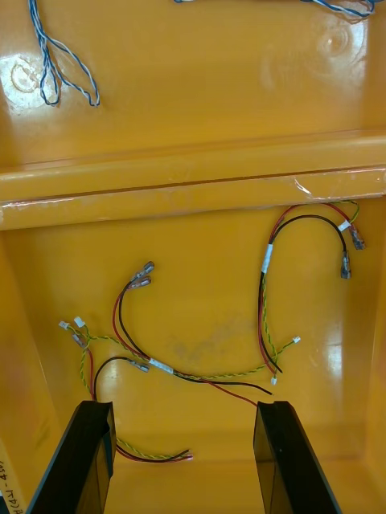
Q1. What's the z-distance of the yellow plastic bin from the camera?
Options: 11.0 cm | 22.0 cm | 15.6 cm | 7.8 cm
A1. 22.0 cm

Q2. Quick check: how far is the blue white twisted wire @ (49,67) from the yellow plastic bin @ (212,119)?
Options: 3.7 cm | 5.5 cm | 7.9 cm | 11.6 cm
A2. 11.6 cm

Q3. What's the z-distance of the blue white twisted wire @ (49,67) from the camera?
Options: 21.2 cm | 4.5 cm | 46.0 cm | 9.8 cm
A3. 21.2 cm

